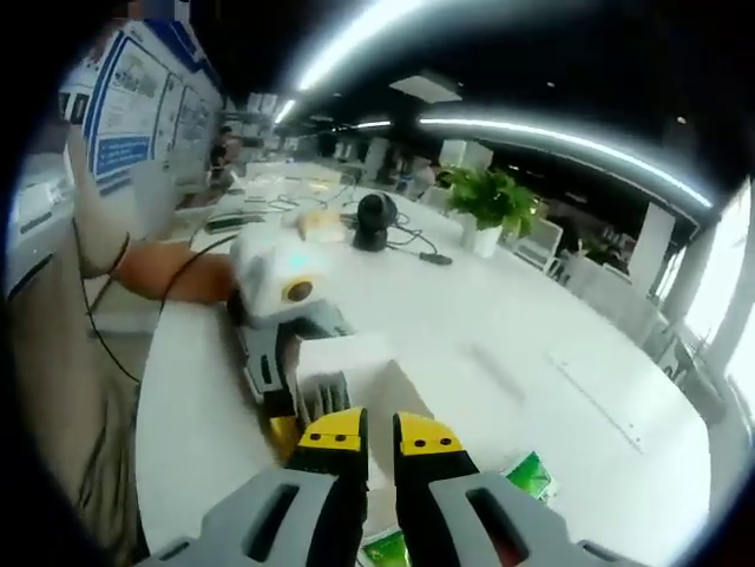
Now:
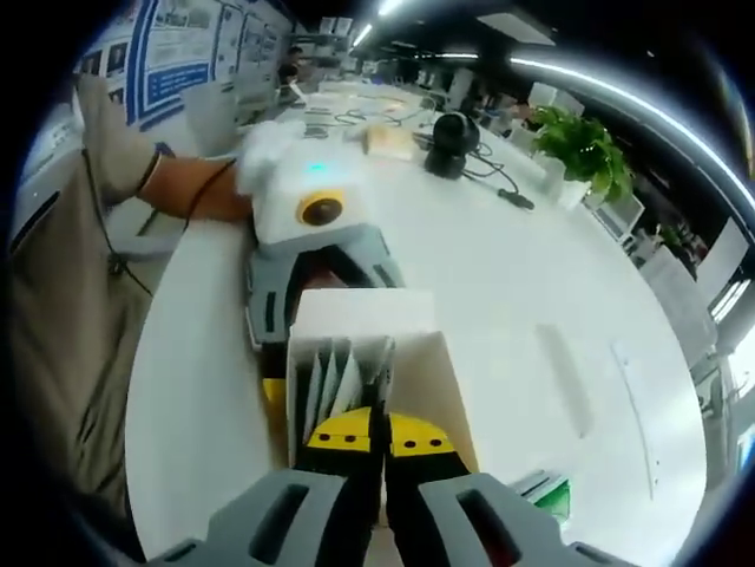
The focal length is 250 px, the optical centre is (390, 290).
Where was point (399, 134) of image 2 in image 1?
[329, 217]
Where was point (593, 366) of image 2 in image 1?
[530, 371]
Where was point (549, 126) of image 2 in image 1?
[458, 186]
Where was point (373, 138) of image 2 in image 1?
[308, 224]
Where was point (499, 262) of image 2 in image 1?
[428, 313]
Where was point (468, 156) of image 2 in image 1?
[389, 228]
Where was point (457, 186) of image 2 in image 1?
[383, 256]
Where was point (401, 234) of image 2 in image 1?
[345, 305]
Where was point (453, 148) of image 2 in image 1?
[376, 225]
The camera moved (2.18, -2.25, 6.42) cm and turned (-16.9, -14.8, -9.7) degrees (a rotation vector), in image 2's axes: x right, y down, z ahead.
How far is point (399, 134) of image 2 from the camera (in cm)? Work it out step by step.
Same point in image 1: (329, 217)
Lens distortion: too large to triangulate
Estimated depth ≈ 47.8 cm
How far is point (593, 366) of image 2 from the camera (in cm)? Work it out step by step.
Same point in image 1: (530, 371)
Lens distortion: too large to triangulate
Estimated depth ≈ 23.3 cm
